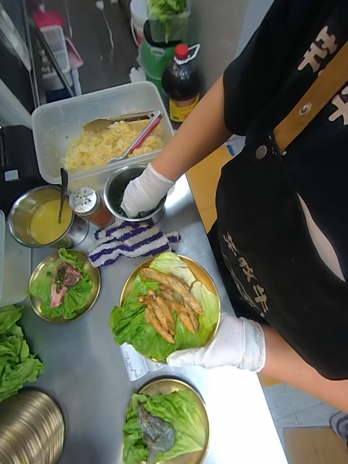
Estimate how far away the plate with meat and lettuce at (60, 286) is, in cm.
44.0
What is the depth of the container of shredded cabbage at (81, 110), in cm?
47.4
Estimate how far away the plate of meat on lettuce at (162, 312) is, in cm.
30.3
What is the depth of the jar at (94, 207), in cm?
42.9
